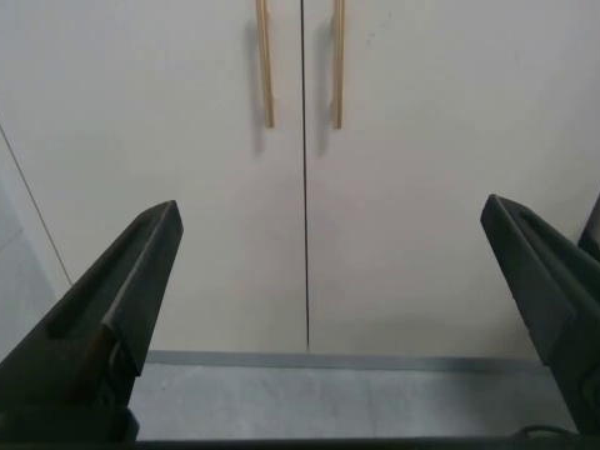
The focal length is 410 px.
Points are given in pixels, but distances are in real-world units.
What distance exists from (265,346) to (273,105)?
16.91 inches

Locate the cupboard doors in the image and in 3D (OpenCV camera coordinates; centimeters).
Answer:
(430, 188), at (16.8, -4.7, 52.4)

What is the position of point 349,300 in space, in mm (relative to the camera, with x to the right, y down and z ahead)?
(78, 119, 643)

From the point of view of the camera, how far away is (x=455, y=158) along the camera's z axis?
49.9 centimetres

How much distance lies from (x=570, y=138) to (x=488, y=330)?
0.338m

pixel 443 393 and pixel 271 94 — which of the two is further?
pixel 443 393

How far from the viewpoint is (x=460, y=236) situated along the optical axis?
0.564 meters

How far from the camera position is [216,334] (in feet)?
2.308

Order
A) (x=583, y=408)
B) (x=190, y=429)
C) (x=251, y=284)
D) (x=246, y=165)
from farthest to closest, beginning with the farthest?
(x=190, y=429) > (x=251, y=284) > (x=246, y=165) > (x=583, y=408)

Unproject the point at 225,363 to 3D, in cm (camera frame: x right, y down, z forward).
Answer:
(-15.0, 28.0, 82.4)

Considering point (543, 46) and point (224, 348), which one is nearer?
point (543, 46)

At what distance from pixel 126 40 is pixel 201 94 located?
93 mm

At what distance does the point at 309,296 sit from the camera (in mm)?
645

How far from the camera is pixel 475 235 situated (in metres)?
0.563

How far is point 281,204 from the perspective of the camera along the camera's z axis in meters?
0.549

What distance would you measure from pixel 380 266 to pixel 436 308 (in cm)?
12.8

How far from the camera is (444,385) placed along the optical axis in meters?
0.783

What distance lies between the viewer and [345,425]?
73.2 centimetres
